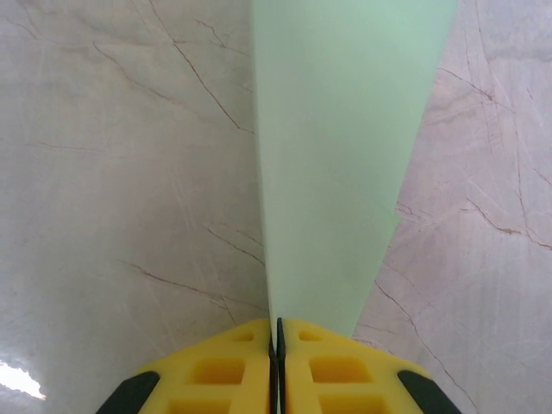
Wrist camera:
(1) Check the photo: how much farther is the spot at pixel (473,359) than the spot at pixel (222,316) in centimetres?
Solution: around 2.5 centimetres
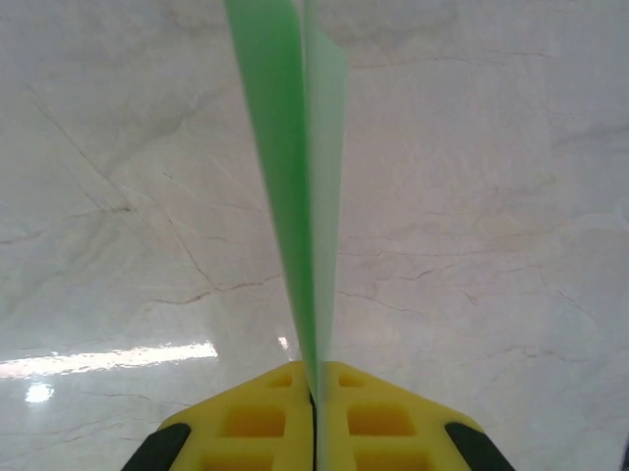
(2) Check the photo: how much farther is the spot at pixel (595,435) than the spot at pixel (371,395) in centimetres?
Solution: around 30.8 centimetres
